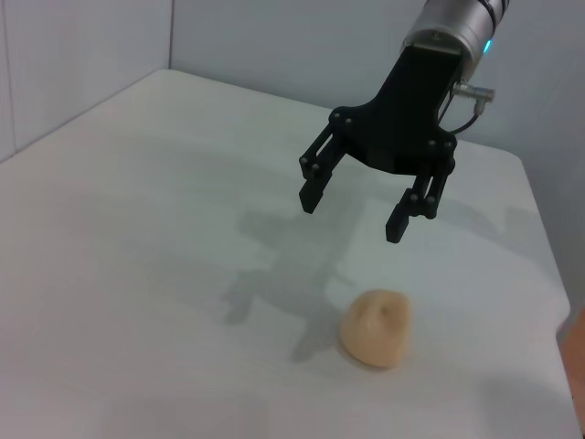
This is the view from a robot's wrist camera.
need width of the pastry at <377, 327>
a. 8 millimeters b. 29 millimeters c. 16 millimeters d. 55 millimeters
d. 55 millimeters
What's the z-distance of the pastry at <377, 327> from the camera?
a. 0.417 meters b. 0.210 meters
a. 0.417 meters
